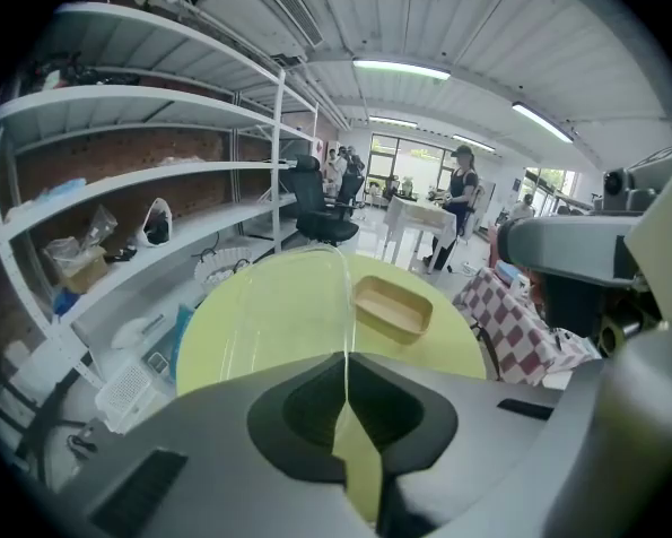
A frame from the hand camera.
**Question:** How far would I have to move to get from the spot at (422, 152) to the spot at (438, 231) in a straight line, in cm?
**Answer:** A straight line from the spot at (422, 152) to the spot at (438, 231) would be 475.5 centimeters long.

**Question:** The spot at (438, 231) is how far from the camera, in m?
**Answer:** Seen from the camera, the spot at (438, 231) lies at a depth of 1.737 meters.

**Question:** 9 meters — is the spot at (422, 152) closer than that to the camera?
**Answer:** yes

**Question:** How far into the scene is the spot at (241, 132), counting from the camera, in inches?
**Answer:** Measured from the camera, the spot at (241, 132) is 62.2 inches away.

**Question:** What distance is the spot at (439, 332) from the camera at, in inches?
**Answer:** The range from the camera to the spot at (439, 332) is 12.5 inches.

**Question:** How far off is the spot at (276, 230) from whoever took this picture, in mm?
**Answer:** The spot at (276, 230) is at a depth of 1947 millimeters.

